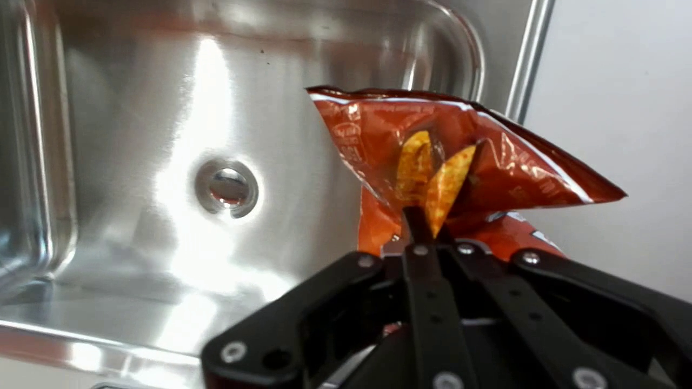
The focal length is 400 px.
To keep the drain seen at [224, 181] in view, which half of the photo should you cover, the left or right?
right
Imagine showing someone this image flipped left-to-right; which object would they see farther right, the red-orange chip packet seen at [438, 155] or the drain?
the drain
